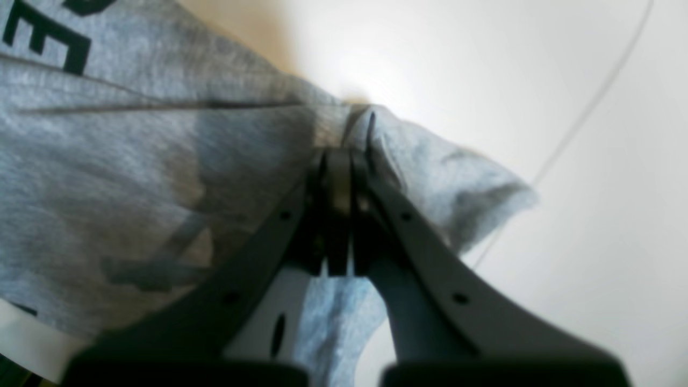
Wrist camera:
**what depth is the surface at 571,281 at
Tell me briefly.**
Maybe 17.6 cm.

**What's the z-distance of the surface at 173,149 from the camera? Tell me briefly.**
About 12.1 cm.

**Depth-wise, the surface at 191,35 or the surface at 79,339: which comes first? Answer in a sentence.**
The surface at 191,35 is nearer.

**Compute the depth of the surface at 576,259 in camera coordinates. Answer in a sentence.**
It's 17.0 cm away.

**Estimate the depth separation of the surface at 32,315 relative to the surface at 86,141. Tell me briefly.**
3.1 cm.

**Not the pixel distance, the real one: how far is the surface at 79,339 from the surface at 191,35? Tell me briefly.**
Straight line: 16.6 cm.

